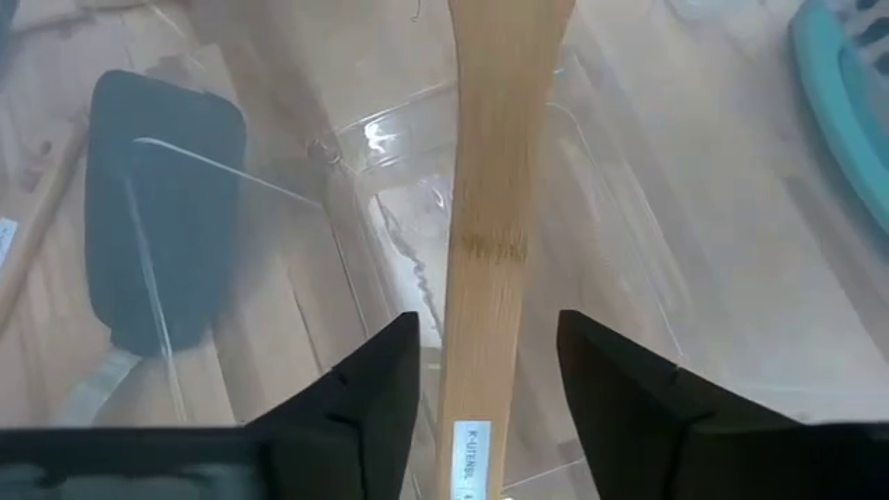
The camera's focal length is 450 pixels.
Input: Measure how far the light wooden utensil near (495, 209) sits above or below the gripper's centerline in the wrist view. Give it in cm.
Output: Up 2.4 cm.
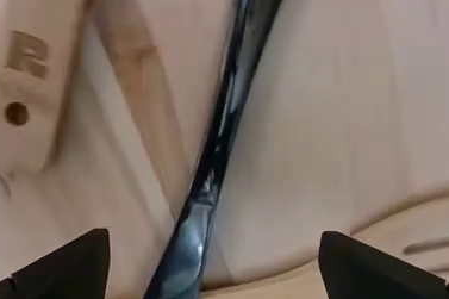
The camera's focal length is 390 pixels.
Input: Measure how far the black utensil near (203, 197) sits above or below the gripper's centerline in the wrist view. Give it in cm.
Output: Up 0.5 cm.
